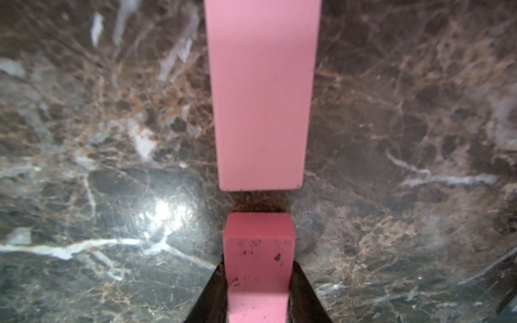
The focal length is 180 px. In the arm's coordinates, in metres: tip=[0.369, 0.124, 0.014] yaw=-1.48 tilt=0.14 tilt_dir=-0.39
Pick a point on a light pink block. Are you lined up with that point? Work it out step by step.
Light pink block: pixel (258, 245)
Spot straight below the gripper: (257, 269)
Gap right in the picture: about -0.001 m
Gap up in the picture: about 0.027 m
Picture right, in the arm's axes = (cos(yaw), sin(yaw)) = (cos(-1.48), sin(-1.48)) = (0.091, -0.996)
Picture up, in the arm's axes = (-sin(yaw), cos(yaw)) = (0.996, 0.091)
Move = gap right * picture right + gap up * picture up = -0.001 * (0.091, -0.996) + 0.027 * (0.996, 0.091) = (0.027, 0.003) m
Target = tip + move = (0.369, 0.124) + (0.027, 0.003) = (0.396, 0.127) m
Distance to move = sqrt(0.027^2 + 0.003^2) = 0.027 m
Lined up (within 0.02 m)? 0.027 >= 0.02, so no
